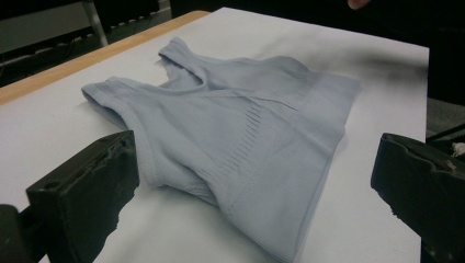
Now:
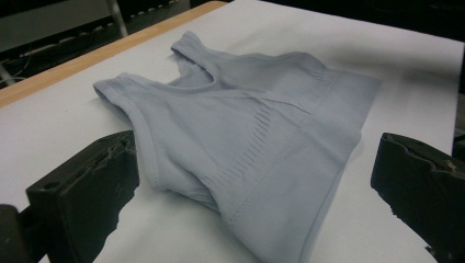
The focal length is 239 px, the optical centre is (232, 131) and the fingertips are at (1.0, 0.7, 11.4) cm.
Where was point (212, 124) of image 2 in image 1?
[205, 122]
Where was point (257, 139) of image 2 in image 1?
[249, 135]
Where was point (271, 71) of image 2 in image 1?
[257, 74]
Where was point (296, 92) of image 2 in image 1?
[283, 92]
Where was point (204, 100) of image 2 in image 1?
[196, 99]
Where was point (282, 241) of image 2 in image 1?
[279, 227]
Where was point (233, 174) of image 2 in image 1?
[228, 168]
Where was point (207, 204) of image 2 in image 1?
[204, 198]
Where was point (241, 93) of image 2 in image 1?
[232, 93]
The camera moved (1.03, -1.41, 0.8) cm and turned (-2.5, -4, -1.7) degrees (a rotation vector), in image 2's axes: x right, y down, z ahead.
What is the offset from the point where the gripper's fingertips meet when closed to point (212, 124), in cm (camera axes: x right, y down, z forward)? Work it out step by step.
Same point in image 1: (205, 122)
Lens distortion: small
Corrected for the turn = (205, 122) rotated by (2.5, 4, 1.7) degrees = (222, 111)
Parallax in y = 111 - 124 = -13 px
Pixels from centre = 111 - 131 = -20 px
Depth = (focal length * move down - pixels from centre * move ahead) / parallax = (239 * (-1.41) - (-20) * 0.8) / (-13) = (-336.99 - (-16)) / (-13) = -320.99 / (-13) = 24.7 cm
Right of the camera = (x - centre x) * depth / focal length = (212 - 232) * 24.7 / 239 = -2.1 cm
Down from the camera = (y - centre y) * depth / focal length = (124 - 131) * 24.7 / 239 = -0.7 cm
Offset = (right, down, depth) - fingertips = (-2.1, -0.7, 24.7) - (1.0, 0.7, 11.4) = (-3.1, -1.4, 13.3) cm
Would the fingertips close on that exact spot? no
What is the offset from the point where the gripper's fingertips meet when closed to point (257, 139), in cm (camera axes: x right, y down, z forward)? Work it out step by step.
Same point in image 1: (249, 135)
Lens distortion: small
Corrected for the turn = (249, 135) rotated by (2.5, 4, 1.7) degrees = (266, 125)
Parallax in y = 125 - 139 = -14 px
Pixels from centre = 125 - 131 = -6 px
Depth = (focal length * move down - pixels from centre * move ahead) / parallax = (239 * (-1.41) - (-6) * 0.8) / (-14) = (-336.99 - (-4.8)) / (-14) = -332.19 / (-14) = 23.7 cm
Right of the camera = (x - centre x) * depth / focal length = (257 - 232) * 23.7 / 239 = 2.5 cm
Down from the camera = (y - centre y) * depth / focal length = (139 - 131) * 23.7 / 239 = 0.8 cm
Offset = (right, down, depth) - fingertips = (2.5, 0.8, 23.7) - (1.0, 0.7, 11.4) = (1.5, 0.1, 12.3) cm
Would the fingertips close on that exact spot? no
